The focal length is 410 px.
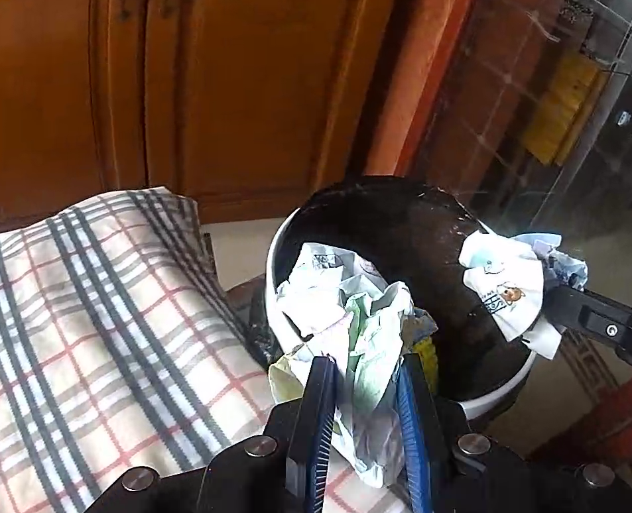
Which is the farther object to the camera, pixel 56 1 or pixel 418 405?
pixel 56 1

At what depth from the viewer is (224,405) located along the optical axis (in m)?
0.22

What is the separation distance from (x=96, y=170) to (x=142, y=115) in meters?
0.16

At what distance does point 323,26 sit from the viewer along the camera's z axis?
2.275ft

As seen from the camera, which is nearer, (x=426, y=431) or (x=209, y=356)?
(x=426, y=431)

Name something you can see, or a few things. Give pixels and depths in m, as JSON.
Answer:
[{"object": "trash bin", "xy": [493, 397], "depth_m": 0.192}, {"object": "checked cloth", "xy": [27, 340], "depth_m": 0.225}]

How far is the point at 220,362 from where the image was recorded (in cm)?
23.9

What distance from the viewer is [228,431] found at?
21.3cm

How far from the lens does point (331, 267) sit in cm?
15.3

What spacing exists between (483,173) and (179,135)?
584mm

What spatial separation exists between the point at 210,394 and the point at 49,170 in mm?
752

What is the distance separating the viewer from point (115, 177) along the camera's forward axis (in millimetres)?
804

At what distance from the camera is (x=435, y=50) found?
24.59 inches

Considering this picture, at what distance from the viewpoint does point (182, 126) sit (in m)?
0.77

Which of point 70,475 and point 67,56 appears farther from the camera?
point 67,56

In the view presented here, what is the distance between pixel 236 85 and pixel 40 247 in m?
0.56

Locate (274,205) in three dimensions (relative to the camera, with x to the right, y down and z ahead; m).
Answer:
(-0.101, -0.121, 0.999)

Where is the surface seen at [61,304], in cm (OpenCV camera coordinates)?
(-17.6, 3.1, 24.8)
